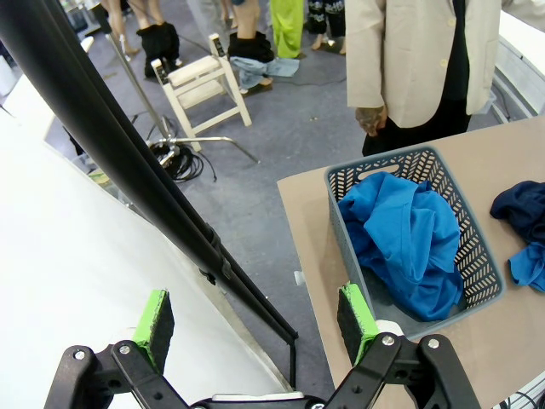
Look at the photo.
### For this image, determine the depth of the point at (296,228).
59.7 cm

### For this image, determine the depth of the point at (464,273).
46.7 cm

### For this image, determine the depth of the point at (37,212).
56.5 cm

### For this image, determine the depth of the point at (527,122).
64.4 cm

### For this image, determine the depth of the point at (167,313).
12.6 cm

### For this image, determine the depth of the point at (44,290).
42.2 cm

